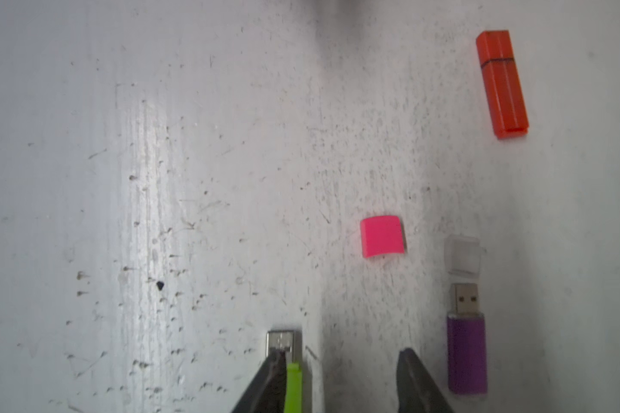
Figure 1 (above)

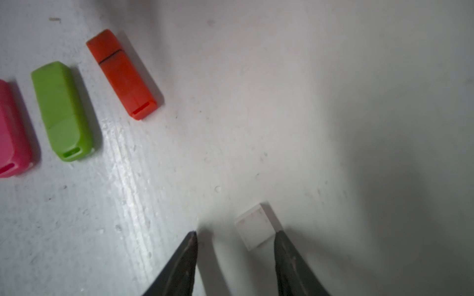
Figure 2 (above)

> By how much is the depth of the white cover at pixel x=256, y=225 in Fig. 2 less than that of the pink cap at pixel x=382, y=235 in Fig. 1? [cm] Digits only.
3.7
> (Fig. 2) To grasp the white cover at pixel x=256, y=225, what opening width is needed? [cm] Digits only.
1.9
